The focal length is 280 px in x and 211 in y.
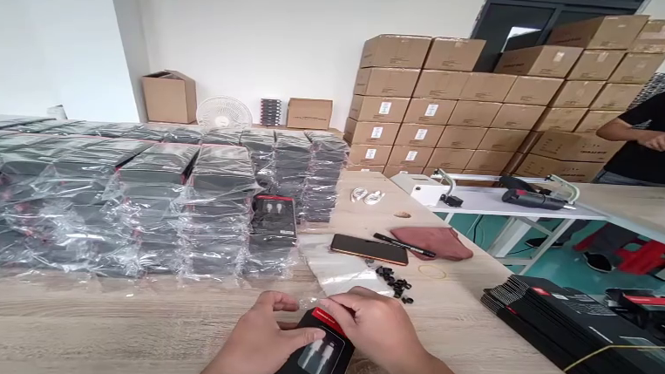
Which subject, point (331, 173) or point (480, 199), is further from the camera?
point (480, 199)

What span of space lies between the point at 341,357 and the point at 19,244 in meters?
0.52

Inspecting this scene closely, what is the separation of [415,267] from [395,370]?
33.6 centimetres

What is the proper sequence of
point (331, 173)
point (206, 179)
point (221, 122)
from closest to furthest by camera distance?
point (206, 179) < point (331, 173) < point (221, 122)

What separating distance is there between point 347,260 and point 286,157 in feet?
1.01

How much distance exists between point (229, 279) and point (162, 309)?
11.4 centimetres

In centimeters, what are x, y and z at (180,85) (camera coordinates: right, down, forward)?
(-106.7, -94.6, 191.9)

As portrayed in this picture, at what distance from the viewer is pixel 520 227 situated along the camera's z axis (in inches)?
62.43

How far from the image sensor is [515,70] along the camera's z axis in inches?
98.97

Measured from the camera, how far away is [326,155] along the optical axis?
23.41 inches

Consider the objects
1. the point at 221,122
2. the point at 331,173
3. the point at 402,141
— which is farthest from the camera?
the point at 402,141

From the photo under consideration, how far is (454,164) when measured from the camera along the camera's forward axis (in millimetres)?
2829

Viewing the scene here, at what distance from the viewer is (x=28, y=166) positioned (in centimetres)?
27.7

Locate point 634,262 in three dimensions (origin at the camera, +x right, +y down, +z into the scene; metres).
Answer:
(1.970, 0.697, 2.221)

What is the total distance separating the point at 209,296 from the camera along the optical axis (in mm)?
394

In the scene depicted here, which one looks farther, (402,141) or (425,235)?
(402,141)

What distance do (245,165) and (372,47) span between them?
7.370 ft

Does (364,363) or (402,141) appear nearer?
(364,363)

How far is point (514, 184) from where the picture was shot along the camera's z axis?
127.8 centimetres

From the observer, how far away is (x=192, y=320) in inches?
13.65

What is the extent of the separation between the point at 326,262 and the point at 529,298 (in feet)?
1.02

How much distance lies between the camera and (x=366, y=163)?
258.7 cm

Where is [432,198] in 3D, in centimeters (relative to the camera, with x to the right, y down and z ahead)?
(34.9, 6.4, 110.4)
